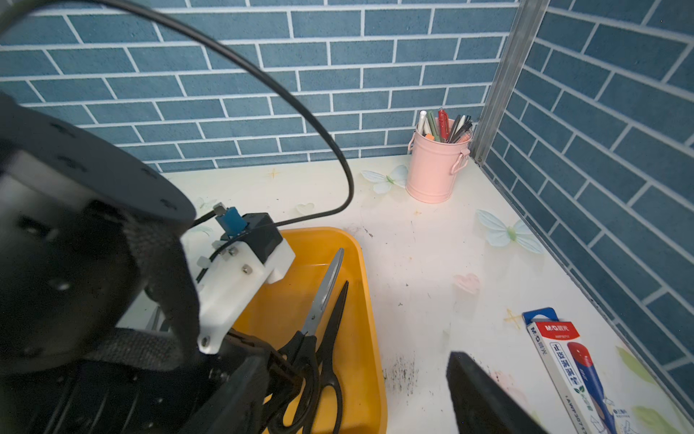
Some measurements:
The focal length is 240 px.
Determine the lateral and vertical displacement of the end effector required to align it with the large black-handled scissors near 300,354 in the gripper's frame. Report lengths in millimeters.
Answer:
Left by 48 millimeters, down by 117 millimeters
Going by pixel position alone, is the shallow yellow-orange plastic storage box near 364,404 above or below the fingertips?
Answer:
Below
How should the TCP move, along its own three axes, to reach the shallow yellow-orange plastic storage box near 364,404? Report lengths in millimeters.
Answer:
Right by 15 millimeters, down by 184 millimeters, forward by 88 millimeters
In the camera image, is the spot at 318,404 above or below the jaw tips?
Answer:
Below
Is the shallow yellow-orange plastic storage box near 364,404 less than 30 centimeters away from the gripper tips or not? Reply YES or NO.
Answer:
YES
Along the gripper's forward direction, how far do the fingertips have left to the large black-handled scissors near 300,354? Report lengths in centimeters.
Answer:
9.1 centimeters
